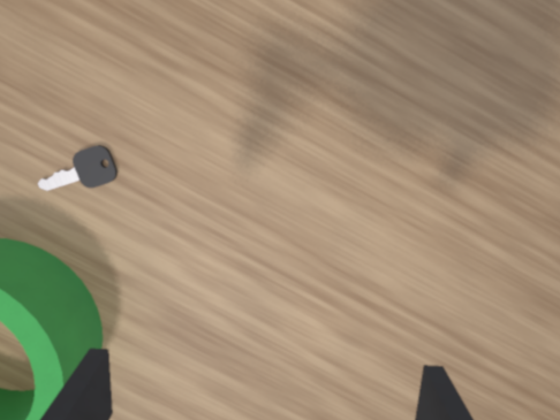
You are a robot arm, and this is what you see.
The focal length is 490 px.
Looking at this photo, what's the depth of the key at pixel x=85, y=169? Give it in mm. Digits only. 234
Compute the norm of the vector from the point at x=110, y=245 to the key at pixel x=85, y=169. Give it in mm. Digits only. 40
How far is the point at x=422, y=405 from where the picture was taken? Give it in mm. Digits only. 132
